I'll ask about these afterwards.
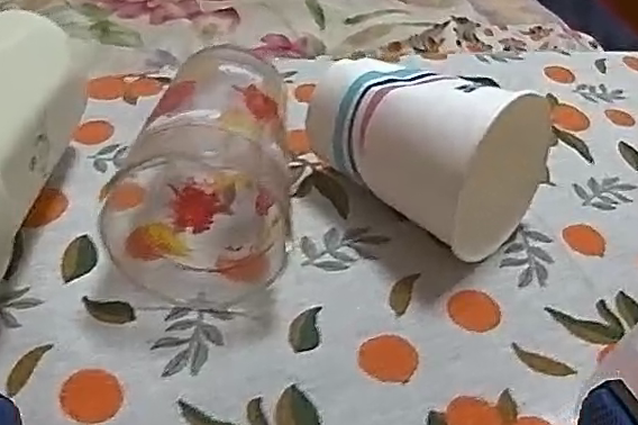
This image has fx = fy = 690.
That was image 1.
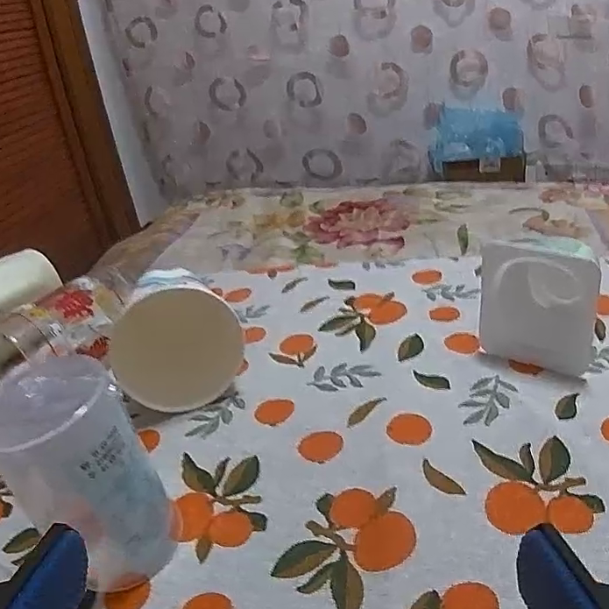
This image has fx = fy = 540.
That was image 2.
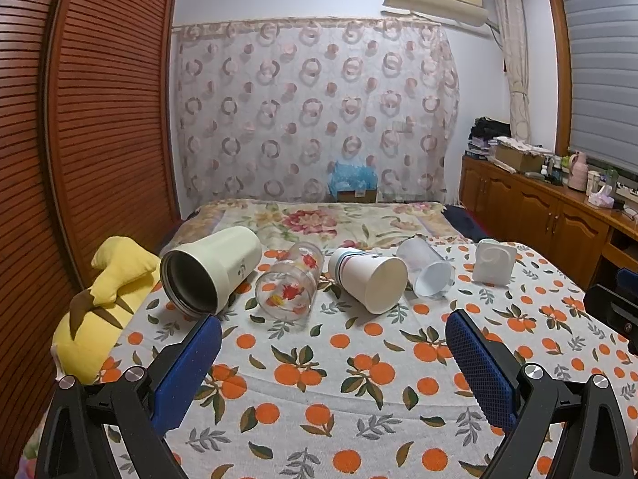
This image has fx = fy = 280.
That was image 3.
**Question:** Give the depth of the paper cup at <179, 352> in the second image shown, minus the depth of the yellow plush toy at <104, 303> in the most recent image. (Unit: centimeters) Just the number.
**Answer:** -11.5

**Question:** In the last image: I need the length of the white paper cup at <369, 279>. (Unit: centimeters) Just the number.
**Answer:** 9.9

